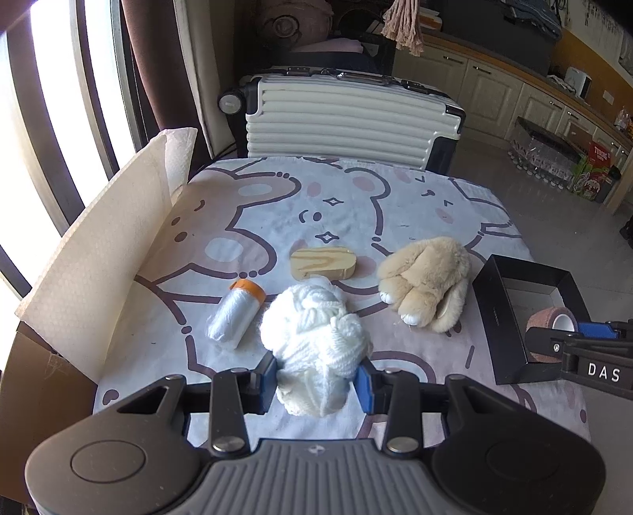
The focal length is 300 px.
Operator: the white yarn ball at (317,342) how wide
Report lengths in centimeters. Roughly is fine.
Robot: 4 centimeters
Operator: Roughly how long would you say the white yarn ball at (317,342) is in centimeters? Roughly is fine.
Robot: 7 centimeters
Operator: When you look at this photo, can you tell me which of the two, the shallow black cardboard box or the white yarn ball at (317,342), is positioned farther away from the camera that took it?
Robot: the shallow black cardboard box
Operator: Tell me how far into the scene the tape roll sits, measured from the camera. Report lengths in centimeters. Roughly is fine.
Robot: 16 centimeters
